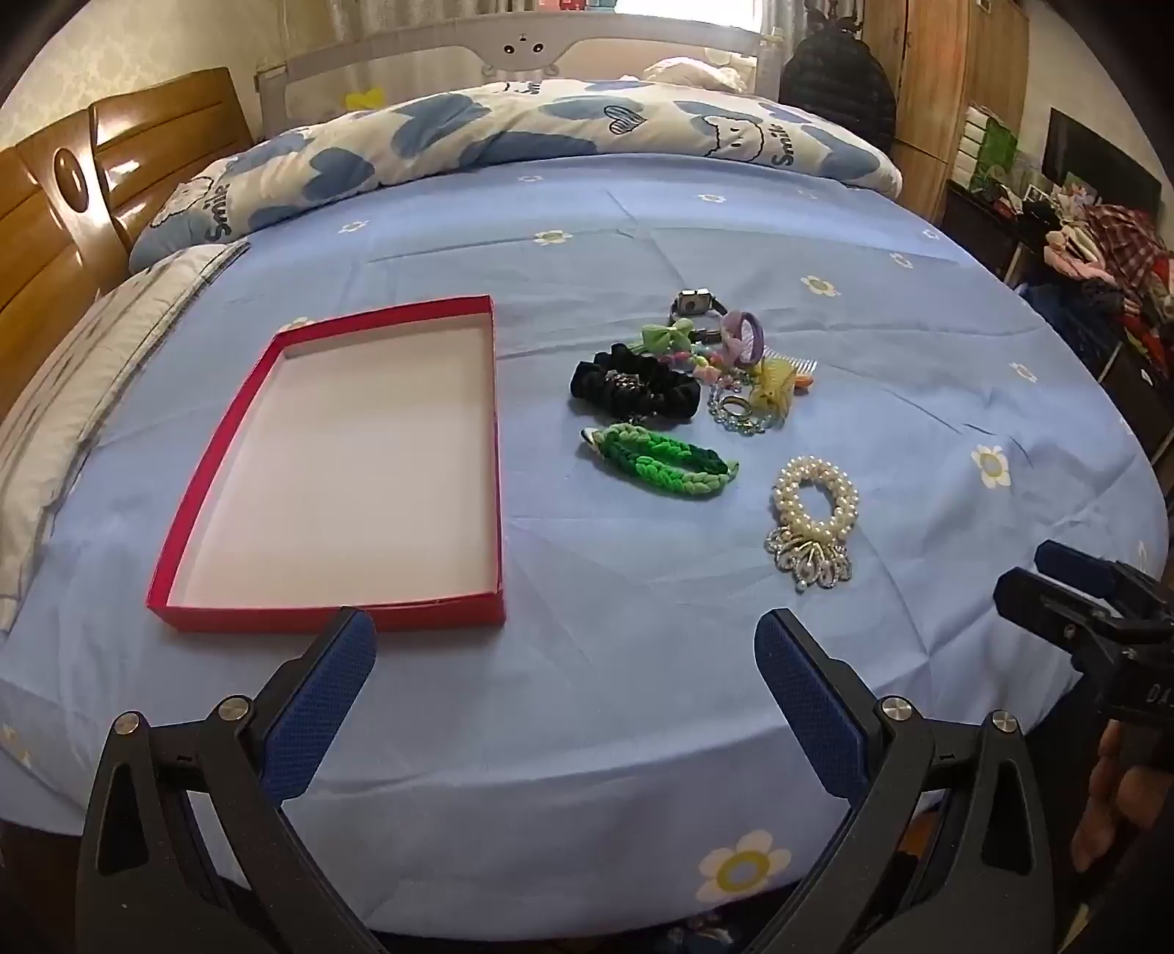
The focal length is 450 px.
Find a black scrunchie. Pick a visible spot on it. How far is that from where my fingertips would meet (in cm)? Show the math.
Where the fingertips would meet: at (565, 600), depth ≈ 13.1 cm
Black scrunchie: at (666, 392), depth ≈ 28.7 cm
Forward = object depth − fingertip depth = 28.7 − 13.1 = 15.6 cm
Right of the fingertips ≈ 6.6 cm
Down from the fingertips ≈ -9.4 cm
Distance = √(forward² + right² + down²) = √(15.6² + 6.6² + (-9.4)²) = 19.4 cm
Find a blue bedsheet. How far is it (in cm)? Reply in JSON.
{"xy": [588, 766], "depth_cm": 15.5}
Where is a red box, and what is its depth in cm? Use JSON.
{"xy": [348, 475], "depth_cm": 26.3}
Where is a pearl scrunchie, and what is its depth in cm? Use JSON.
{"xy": [808, 548], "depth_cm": 21.4}
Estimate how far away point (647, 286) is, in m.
0.414
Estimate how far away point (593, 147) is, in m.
0.732
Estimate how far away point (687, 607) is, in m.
0.202
